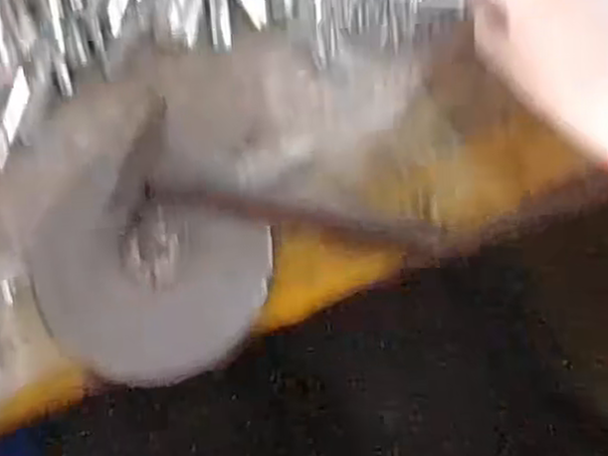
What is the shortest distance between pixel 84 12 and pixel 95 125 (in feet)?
0.218

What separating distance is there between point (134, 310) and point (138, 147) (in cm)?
9.0

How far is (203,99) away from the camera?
435 mm

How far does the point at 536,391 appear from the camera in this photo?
0.515 m

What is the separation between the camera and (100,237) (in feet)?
1.360

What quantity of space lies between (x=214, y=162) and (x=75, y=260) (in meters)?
0.092

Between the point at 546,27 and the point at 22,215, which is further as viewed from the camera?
the point at 22,215

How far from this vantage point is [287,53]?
442mm

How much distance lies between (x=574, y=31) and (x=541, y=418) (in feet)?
0.890

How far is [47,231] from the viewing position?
0.425m

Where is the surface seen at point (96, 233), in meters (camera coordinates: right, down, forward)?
(-0.113, 0.003, 0.416)

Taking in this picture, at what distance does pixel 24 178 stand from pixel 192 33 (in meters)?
0.127

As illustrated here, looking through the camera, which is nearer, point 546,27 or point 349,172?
point 546,27

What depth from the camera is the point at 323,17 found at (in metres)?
0.443

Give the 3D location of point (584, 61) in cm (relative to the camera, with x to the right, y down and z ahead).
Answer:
(13.2, -7.9, 35.9)

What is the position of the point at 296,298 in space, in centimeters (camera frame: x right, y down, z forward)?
(-0.4, 3.7, 40.2)

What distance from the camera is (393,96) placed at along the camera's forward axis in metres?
0.431

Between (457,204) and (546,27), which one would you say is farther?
(457,204)

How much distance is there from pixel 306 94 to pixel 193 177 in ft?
0.264

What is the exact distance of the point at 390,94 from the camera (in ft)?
1.418

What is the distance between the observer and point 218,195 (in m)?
0.419
